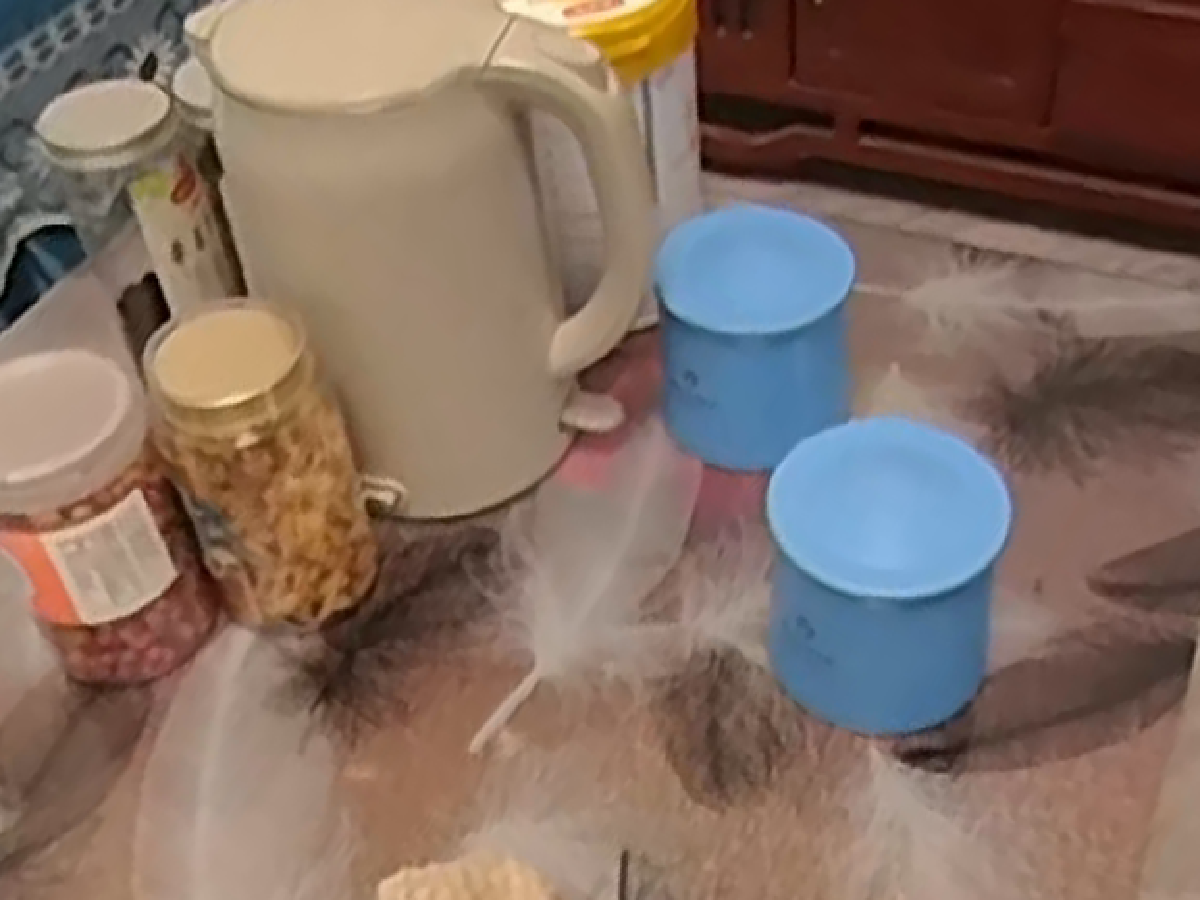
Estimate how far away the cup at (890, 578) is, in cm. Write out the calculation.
Endpoints: (887, 416), (887, 737)
Actual span ≈ 14.4 cm
Apparent span = 737 - 416 = 321 px
Focal length ≈ 1470 px
Depth = focal length * actual span / apparent span = 1470 * 14.4 / 321 = 65.9 cm
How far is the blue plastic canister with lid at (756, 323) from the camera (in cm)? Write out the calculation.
Endpoints: (756, 204), (756, 473)
Actual span ≈ 14.1 cm
Apparent span = 473 - 204 = 269 px
Depth = focal length * actual span / apparent span = 1470 * 14.1 / 269 = 77.1 cm
